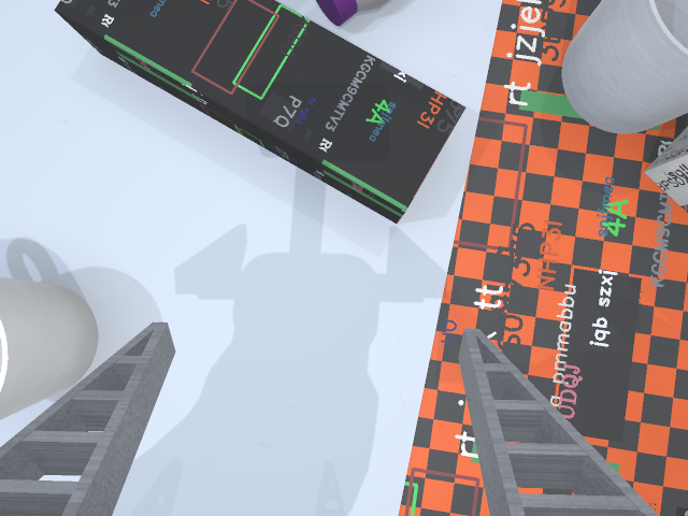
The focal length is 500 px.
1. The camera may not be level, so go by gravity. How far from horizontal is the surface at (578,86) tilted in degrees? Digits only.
86
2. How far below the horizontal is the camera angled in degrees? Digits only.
86
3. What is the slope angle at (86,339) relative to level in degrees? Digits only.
86
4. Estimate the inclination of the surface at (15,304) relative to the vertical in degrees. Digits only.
3
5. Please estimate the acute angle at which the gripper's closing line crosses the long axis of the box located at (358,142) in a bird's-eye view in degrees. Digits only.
29
